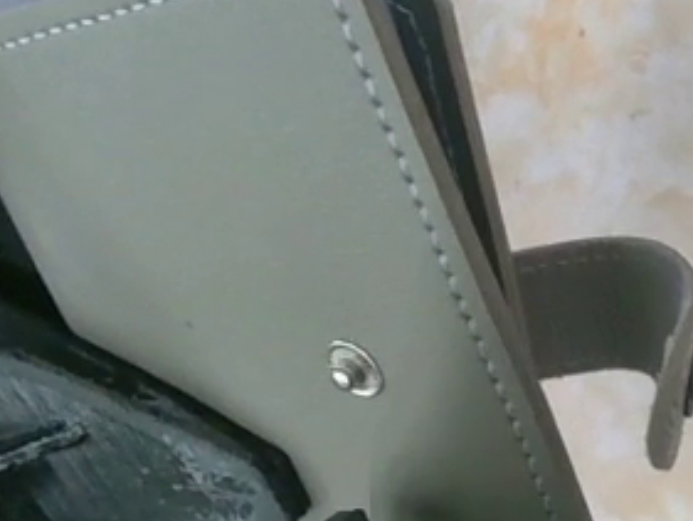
Which is closer: the point at (x=440, y=304), the point at (x=563, y=139)? Return JSON.
Answer: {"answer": "point at (x=440, y=304)"}
How far is the card holder at pixel (x=282, y=277) from me, looking through this camera in metres? A rough figure will do. Return JSON.
Answer: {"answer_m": 0.14}
The loose snap strap at pixel (x=627, y=314) — depth in metres? A rough figure will do. Return JSON.
Answer: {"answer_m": 0.16}
distance camera the point at (x=415, y=514)
I need it in metres. A rough figure will do. Return JSON.
Answer: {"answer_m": 0.15}
Less than 0.73 m between the lens and the point at (x=676, y=132)? Return JSON.
Answer: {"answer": true}
What's the camera's distance to the point at (x=228, y=166) in metres? A rough figure will do. Return JSON.
Answer: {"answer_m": 0.13}
Camera distance of the point at (x=506, y=337) in metres? A rough figure will do. Return JSON.
Answer: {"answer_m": 0.12}
Tell me the distance between the point at (x=415, y=514) and the loose snap strap at pixel (x=627, y=314). I need it in metres. A rough figure will do. Return JSON.
Answer: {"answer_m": 0.04}
